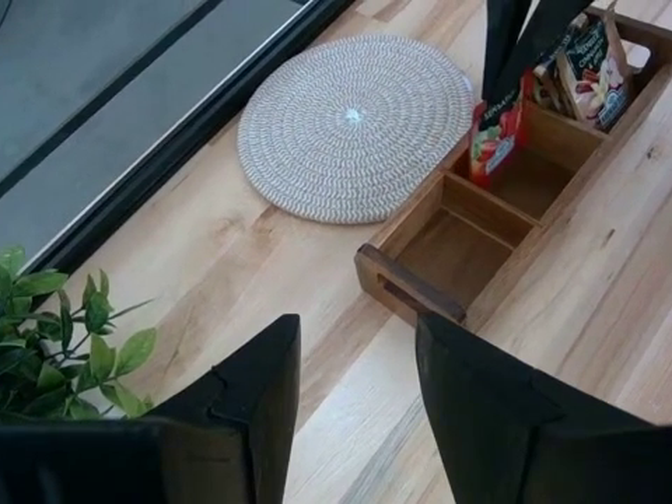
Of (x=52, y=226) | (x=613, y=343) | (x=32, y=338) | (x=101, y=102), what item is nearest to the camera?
(x=32, y=338)

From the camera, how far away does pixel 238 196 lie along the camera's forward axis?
0.368m

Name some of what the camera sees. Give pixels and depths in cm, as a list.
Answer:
- round white woven mat (350, 125): 37.4 cm
- red tea sachet (497, 137): 28.5 cm

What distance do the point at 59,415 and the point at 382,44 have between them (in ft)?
1.233

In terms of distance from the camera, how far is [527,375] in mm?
73

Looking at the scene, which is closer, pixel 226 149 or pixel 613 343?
pixel 613 343

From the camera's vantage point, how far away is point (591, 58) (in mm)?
292

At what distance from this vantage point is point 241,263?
0.339 m

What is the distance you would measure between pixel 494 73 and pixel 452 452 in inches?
8.57

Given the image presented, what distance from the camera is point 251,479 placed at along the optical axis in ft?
0.203

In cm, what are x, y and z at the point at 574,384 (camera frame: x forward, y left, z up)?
(26.8, -13.9, -7.7)

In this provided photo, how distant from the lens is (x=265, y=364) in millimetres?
77

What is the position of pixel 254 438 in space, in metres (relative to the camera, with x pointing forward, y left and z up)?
(0.063, 0.012, -0.026)

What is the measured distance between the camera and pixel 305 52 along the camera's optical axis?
0.422 metres

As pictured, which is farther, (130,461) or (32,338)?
(32,338)

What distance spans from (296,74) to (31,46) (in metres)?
2.245

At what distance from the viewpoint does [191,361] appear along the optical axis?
1.018 ft

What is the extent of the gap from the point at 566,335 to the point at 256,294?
0.204 m
